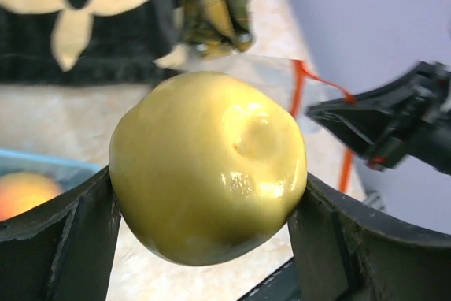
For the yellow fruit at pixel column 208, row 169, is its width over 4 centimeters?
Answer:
yes
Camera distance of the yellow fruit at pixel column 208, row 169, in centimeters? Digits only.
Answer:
9.4
